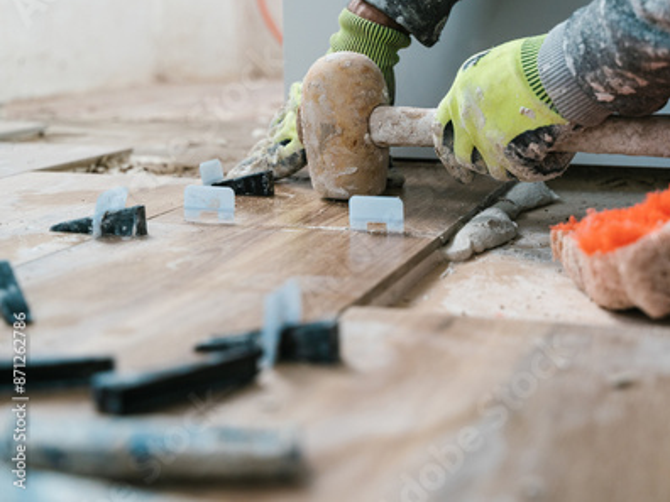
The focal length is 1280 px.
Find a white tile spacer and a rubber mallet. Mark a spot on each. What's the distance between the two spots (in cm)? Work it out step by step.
White tile spacer: pixel (280, 316), depth ≈ 69.7 cm
Rubber mallet: pixel (376, 129), depth ≈ 100.3 cm
Difference in the image plane ≈ 13.1 cm
Depth difference = 100.3 - 69.7 = 30.6 cm
Total distance = sqrt(difference in the image plane^2 + depth difference^2) = sqrt(13.1^2 + 30.6^2) = 33.3 cm
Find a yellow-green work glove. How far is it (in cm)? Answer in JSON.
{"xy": [285, 119], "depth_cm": 111.8}
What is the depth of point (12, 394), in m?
0.66
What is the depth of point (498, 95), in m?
0.90
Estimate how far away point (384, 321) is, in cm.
73.3
